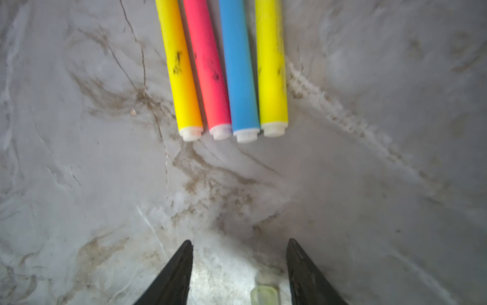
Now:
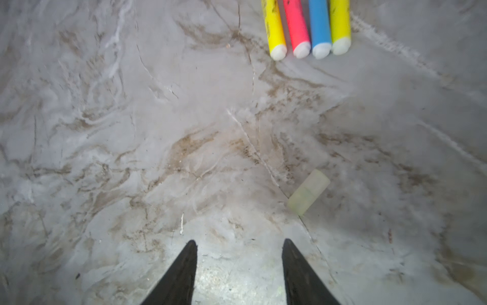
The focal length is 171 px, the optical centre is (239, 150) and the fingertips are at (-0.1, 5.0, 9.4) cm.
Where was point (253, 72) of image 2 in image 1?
[165, 153]
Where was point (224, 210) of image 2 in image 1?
out of view
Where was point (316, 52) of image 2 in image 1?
[238, 139]
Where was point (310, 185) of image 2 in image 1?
out of view
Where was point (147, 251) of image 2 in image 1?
out of view
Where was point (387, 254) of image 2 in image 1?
out of view
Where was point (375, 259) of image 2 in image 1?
out of view
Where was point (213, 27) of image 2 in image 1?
[114, 83]
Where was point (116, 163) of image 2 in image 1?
[21, 267]
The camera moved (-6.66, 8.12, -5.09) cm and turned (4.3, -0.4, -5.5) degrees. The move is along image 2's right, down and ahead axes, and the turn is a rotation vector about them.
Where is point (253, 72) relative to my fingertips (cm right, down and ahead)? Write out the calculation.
Match in image 1: (165, 153)
Lens distortion: small
Corrected for the turn = (165, 153) rotated by (-4.3, 0.4, 5.5) degrees = (166, 159)
Shift in x = 166 - 253 = -87 px
Pixels from centre = 166 - 239 = -73 px
Depth = (focal length * move right - pixels from centre * move ahead) / shift = (171 * (-6.66) - (-73) * (-5.09)) / (-87) = (-1138.86 - 371.57) / (-87) = -1510.43 / (-87) = 17.4 cm
Right of the camera: about 1.4 cm
Down from the camera: about -7.5 cm
Offset = (right, down, depth) - fingertips = (1.4, -7.5, 17.4) - (-0.1, 5.0, 9.4) = (1.5, -12.5, 8.0) cm
Would closing now pinch that exact spot? no
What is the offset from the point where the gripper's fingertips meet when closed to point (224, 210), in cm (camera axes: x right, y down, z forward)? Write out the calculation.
Match in image 1: out of view, so can't triangulate
Depth: about 16.3 cm
Right of the camera: about -1.4 cm
Down from the camera: about 5.3 cm
Offset = (right, down, depth) - fingertips = (-1.4, 5.3, 16.3) - (-0.1, 5.0, 9.4) = (-1.3, 0.3, 6.9) cm
Would closing now pinch that exact spot? no
